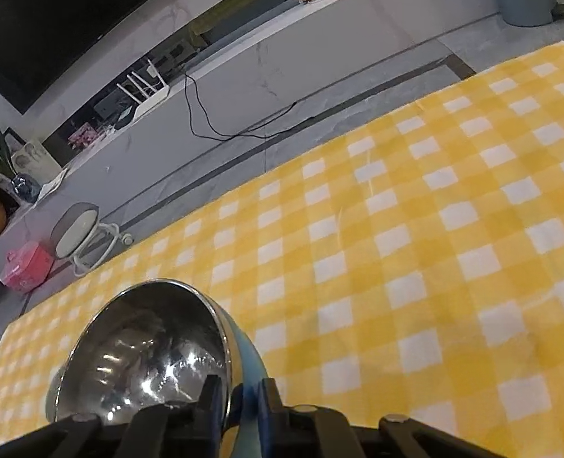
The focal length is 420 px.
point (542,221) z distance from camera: 0.29m
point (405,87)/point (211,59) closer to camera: Point (405,87)
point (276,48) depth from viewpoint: 1.48m
